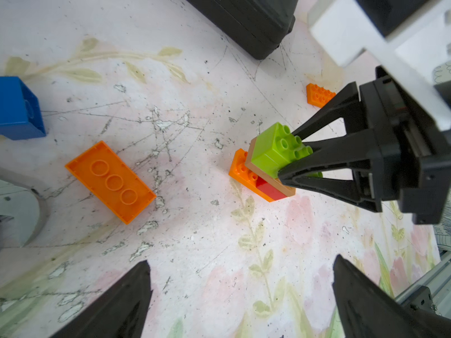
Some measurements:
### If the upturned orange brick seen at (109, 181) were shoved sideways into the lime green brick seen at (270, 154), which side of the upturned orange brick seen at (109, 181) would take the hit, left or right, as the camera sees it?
right

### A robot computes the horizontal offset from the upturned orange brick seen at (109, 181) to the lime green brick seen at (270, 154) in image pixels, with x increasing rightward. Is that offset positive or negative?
positive

